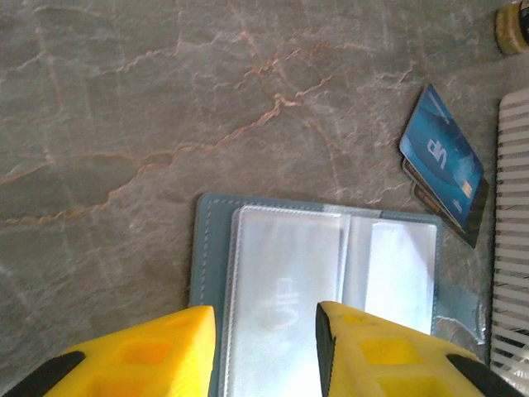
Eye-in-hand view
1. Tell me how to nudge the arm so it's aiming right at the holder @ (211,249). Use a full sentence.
Pointing the fingers straight at the holder @ (211,249) calls for a shift of 2.0 centimetres left and 0.4 centimetres up.
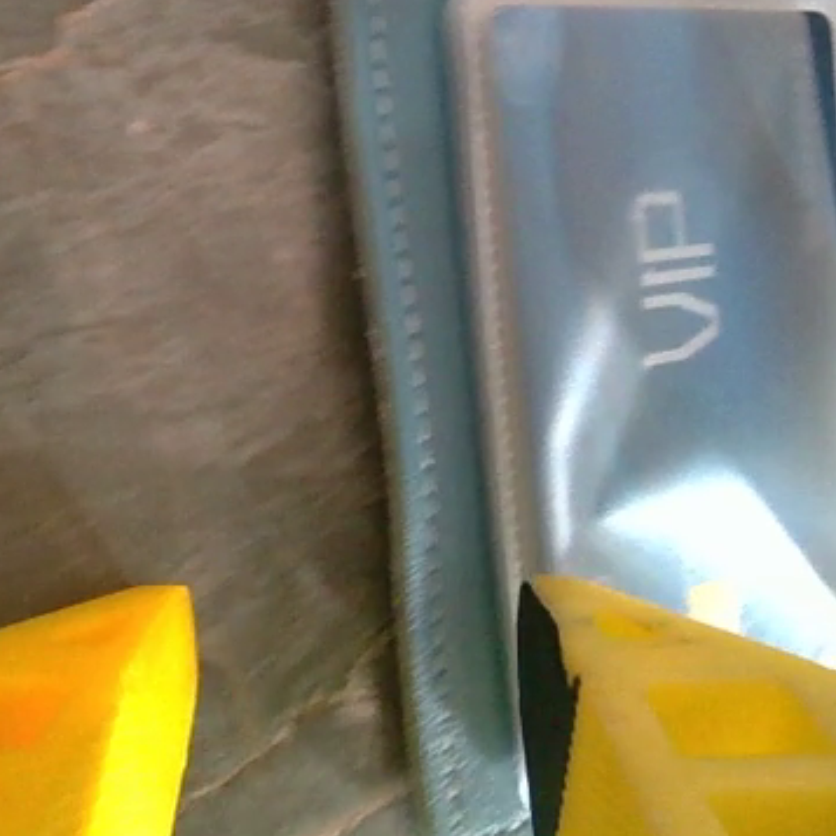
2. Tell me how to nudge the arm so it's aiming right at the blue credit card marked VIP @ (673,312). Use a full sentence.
Pointing the fingers straight at the blue credit card marked VIP @ (673,312) calls for a shift of 4.1 centimetres right and 2.0 centimetres up.
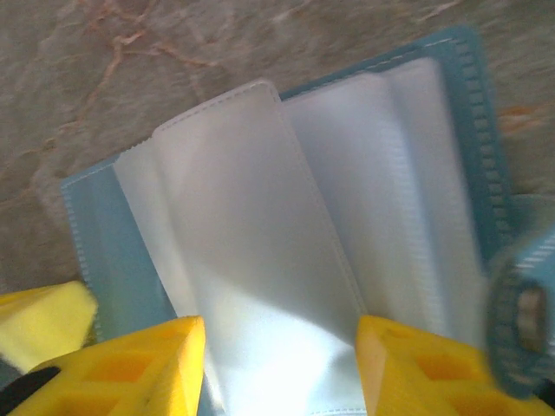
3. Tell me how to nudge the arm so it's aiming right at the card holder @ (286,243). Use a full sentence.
Pointing the fingers straight at the card holder @ (286,243) calls for a shift of 0.1 centimetres right and 1.8 centimetres up.
